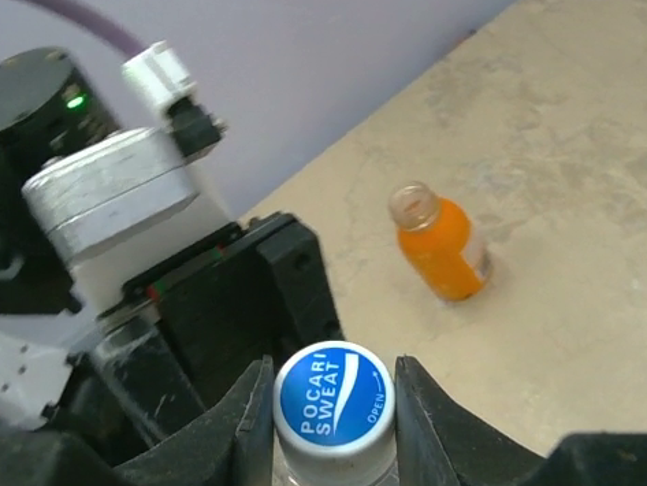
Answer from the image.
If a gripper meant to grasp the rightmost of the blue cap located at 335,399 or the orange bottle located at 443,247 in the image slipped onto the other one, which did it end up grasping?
The blue cap.
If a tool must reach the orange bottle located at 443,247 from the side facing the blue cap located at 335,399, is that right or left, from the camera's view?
Left.
